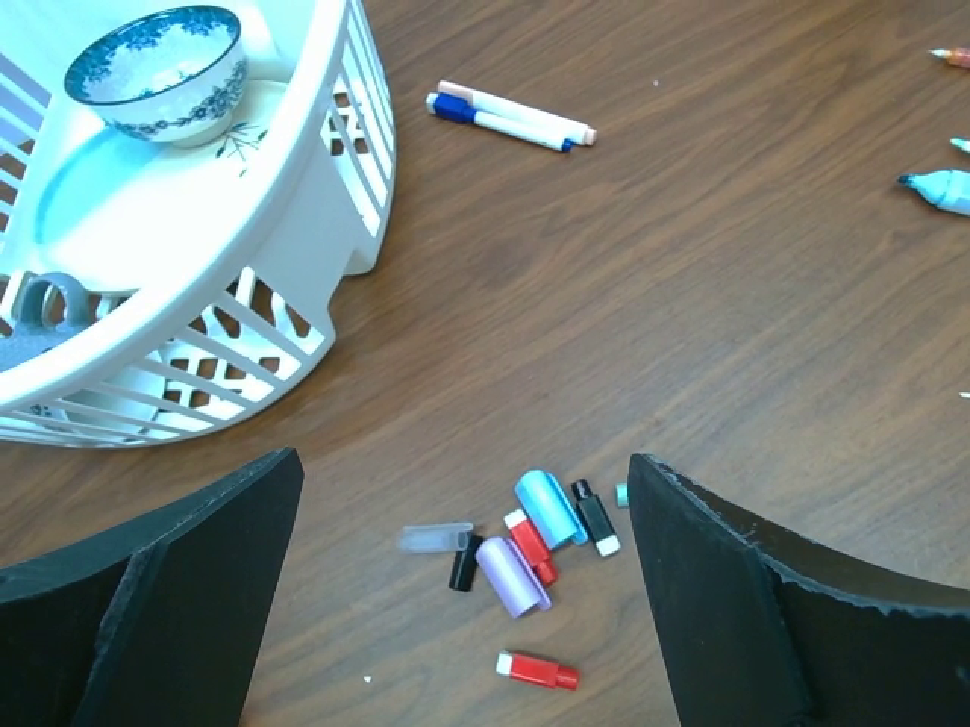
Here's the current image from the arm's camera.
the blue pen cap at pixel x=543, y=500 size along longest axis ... 39 millimeters.
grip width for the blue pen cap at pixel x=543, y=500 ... 21 millimeters.
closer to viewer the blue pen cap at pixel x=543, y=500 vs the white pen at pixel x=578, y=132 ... The blue pen cap.
